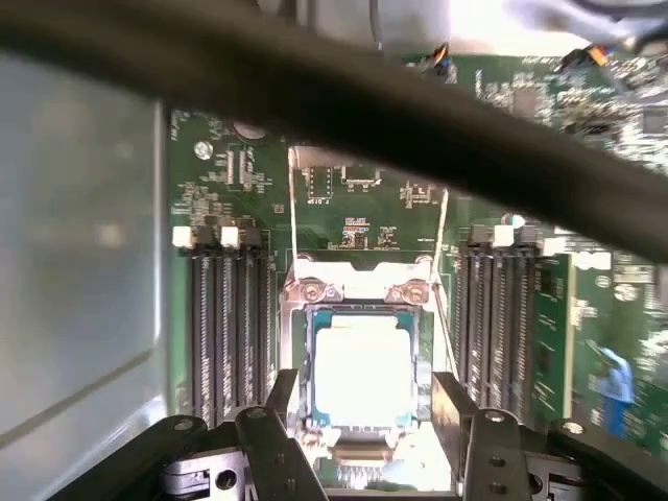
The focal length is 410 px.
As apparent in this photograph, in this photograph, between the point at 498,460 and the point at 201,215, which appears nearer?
the point at 498,460

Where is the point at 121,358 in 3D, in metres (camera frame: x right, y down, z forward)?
(-0.081, 0.039, 0.156)

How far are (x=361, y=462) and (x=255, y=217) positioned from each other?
0.406ft

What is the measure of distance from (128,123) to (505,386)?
0.20 metres

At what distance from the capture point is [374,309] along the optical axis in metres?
0.18

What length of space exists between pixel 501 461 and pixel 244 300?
130 millimetres

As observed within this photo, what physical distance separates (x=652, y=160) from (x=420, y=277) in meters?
0.12

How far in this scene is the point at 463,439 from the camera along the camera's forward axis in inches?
4.28

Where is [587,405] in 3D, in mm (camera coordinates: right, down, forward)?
(117, 70, 189)

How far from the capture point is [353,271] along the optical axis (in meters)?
0.18

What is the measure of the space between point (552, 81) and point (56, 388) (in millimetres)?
225

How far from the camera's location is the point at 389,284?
0.597 feet

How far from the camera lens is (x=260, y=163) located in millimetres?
188

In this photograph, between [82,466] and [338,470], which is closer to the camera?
[82,466]

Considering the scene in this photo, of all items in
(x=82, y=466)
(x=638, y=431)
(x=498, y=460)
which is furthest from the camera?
(x=638, y=431)

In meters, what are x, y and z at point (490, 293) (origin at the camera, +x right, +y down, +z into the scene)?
(0.070, 0.017, 0.185)

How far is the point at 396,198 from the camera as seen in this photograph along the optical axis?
0.615 ft

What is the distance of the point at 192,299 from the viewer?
0.19 m

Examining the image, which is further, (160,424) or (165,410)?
(165,410)

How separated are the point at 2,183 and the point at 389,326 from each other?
14.4 centimetres

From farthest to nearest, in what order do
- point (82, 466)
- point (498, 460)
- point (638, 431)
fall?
point (638, 431) → point (82, 466) → point (498, 460)

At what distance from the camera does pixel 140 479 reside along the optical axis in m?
0.08

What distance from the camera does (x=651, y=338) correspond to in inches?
7.39
